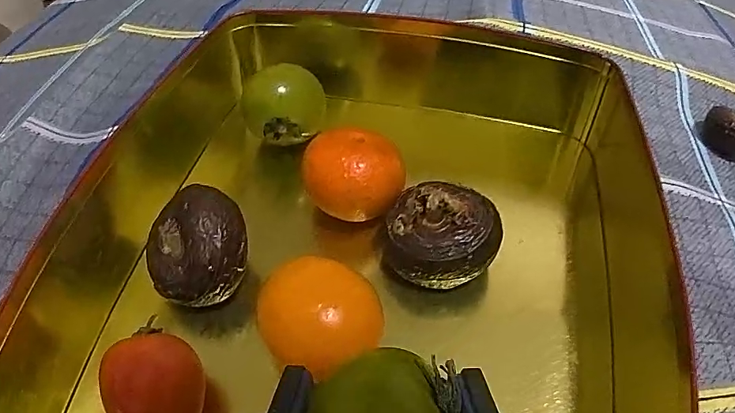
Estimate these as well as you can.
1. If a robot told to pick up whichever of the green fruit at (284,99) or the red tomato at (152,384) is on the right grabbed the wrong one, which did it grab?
the red tomato
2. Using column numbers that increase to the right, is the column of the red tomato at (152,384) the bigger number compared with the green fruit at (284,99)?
no
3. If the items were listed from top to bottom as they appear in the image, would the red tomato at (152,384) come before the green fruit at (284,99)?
no
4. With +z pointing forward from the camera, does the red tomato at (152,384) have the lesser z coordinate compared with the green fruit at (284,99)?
yes
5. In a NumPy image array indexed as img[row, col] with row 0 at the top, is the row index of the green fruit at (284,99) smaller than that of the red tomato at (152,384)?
yes
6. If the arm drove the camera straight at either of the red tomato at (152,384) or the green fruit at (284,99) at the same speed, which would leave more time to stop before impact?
the green fruit
